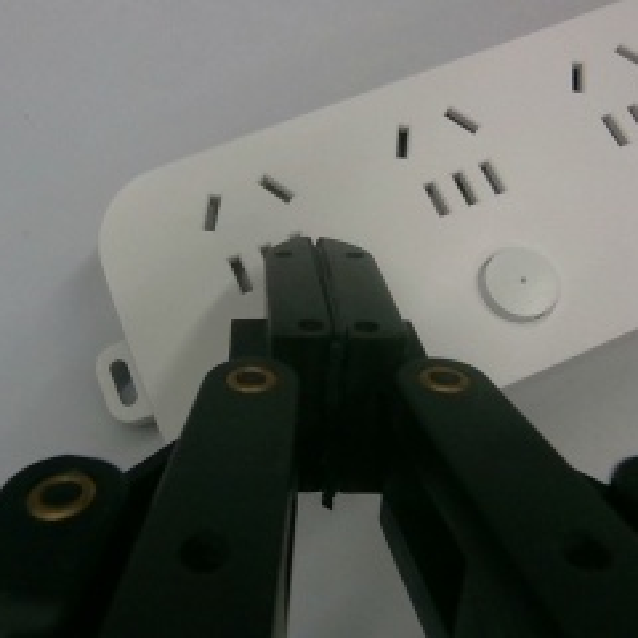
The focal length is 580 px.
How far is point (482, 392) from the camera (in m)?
0.072
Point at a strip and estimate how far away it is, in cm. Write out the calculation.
Location: (535, 171)
Endpoints: (441, 68), (549, 365)
Size in pixels = √((549 − 441)² + (365 − 68)²) = 316 px
Real size ≈ 6.7 cm
Depth = focal length × real size ÷ size in pixels = 580 × 6.7 ÷ 316 = 12.3 cm
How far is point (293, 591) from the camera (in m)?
0.124
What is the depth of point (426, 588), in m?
0.069
